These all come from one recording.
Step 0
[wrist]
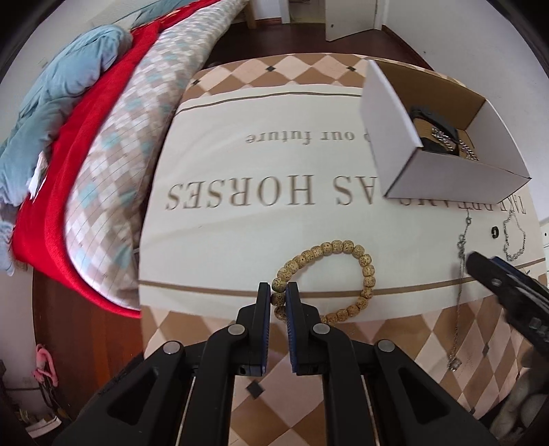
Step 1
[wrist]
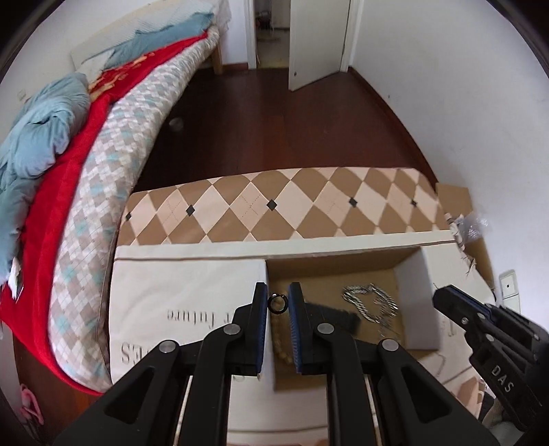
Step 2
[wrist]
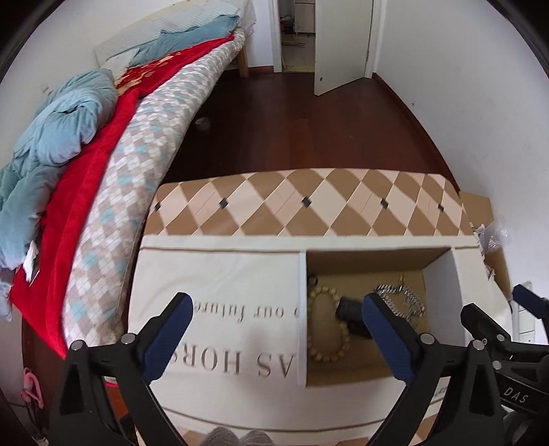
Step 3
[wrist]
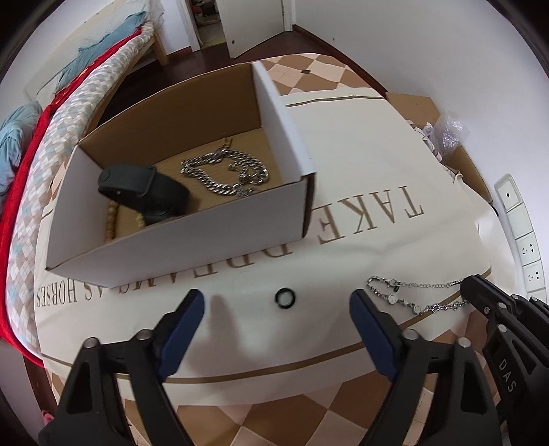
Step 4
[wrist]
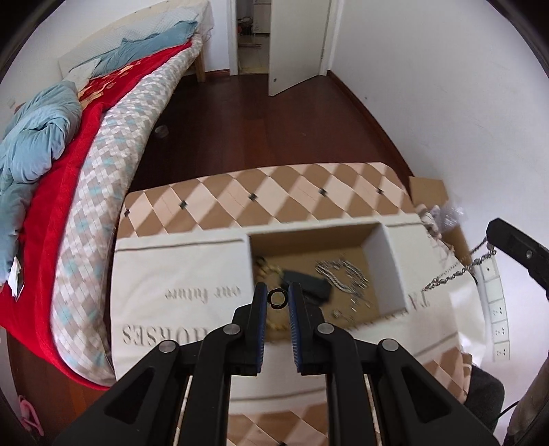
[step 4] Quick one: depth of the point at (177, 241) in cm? It's about 30.4 centimetres away.
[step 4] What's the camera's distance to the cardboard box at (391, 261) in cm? Roughly 23.6 centimetres.
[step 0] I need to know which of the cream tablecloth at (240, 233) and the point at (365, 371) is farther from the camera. Farther: the cream tablecloth at (240, 233)
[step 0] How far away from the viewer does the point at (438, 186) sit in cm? It's about 13.9 centimetres away.
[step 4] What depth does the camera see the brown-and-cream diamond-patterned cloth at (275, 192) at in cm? It's about 35.3 centimetres away.
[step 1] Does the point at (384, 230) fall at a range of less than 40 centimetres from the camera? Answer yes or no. Yes.
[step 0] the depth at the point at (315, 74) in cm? Maybe 23.0 centimetres.
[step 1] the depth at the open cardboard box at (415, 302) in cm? Somewhere near 20.1 centimetres.
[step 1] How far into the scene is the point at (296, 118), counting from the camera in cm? That's 110.6 centimetres.
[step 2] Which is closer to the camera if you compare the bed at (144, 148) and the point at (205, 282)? The point at (205, 282) is in front.
